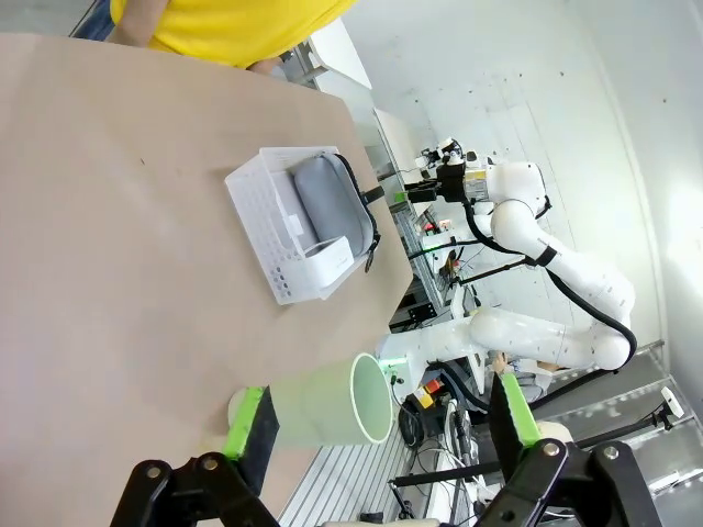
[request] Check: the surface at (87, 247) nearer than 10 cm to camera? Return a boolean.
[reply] false
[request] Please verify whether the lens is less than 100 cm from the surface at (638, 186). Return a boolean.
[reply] false
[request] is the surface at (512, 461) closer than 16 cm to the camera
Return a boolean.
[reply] true
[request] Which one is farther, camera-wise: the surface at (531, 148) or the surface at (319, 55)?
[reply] Of the surface at (531, 148) and the surface at (319, 55), the more remote from the camera is the surface at (531, 148).
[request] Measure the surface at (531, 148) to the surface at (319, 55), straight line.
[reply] The 3D distance between the surface at (531, 148) and the surface at (319, 55) comes to 267.9 cm.
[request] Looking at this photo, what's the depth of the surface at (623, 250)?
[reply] Along the camera's viewing axis, the surface at (623, 250) is 312.4 cm out.
